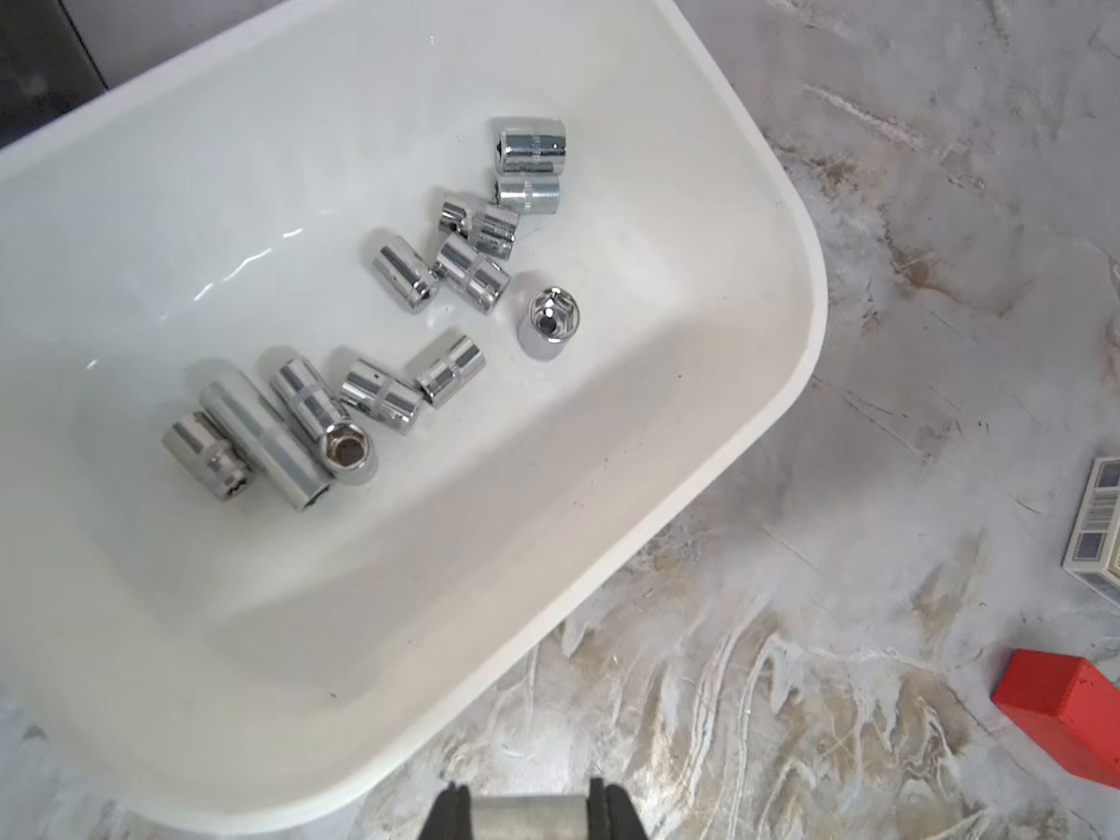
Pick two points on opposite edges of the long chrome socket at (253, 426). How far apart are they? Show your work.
True size ≈ 5.0 cm
Edge pixels: (213, 379), (316, 499)
Size in pixels = √((316 − 213)² + (499 − 379)²) = 158 px
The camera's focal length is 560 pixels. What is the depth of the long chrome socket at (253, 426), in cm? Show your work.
Depth = focal length × true size ÷ size in pixels = 560 × 5.0 ÷ 158 = 17.7 cm
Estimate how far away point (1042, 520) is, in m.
0.271
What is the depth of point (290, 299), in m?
0.199
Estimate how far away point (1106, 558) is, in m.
0.256
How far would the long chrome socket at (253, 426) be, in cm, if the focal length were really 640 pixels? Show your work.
Depth = focal length × true size ÷ size in pixels = 640 × 5.0 ÷ 158 = 20.3 cm
